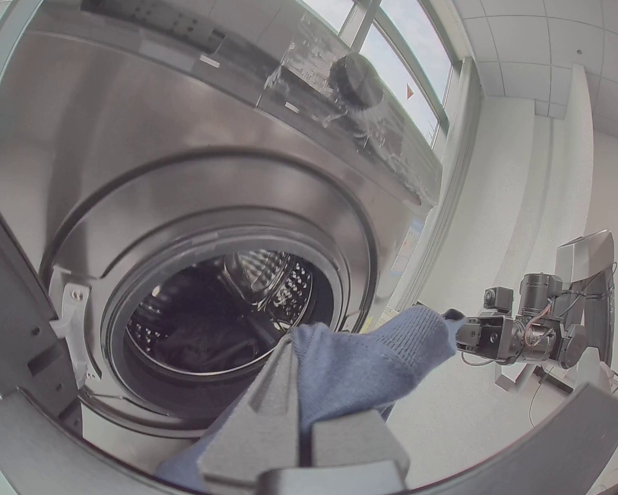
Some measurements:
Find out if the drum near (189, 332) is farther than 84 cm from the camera no
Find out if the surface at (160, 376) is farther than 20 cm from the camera yes
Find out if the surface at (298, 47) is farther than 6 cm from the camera yes
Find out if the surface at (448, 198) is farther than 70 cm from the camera yes
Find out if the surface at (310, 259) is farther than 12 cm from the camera yes
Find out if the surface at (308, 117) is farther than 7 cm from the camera yes
